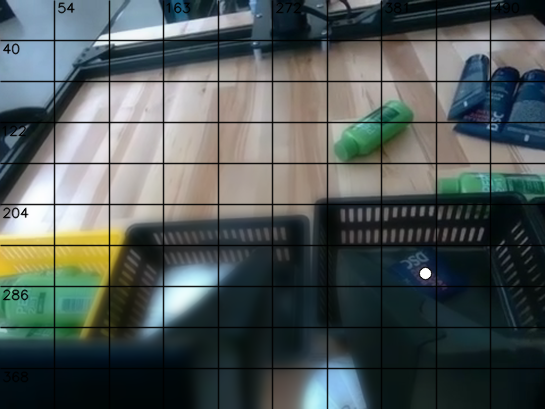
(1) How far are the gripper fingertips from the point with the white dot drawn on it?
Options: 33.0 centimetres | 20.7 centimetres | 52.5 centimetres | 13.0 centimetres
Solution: 20.7 centimetres
